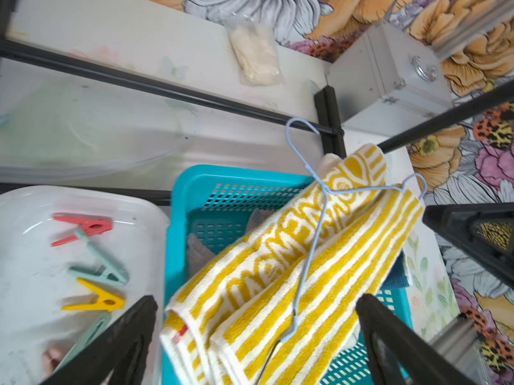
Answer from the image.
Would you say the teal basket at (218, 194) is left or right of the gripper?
left
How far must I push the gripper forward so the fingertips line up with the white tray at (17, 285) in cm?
8.8 cm
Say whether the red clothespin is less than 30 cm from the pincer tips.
yep
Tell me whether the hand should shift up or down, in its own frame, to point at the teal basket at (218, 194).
down
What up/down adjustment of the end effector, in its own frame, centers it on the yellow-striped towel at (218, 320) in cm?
down: 9.7 cm
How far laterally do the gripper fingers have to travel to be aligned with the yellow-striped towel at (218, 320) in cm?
left: 3.7 cm
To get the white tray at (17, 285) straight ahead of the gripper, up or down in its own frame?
down
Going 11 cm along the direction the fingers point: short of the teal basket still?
yep
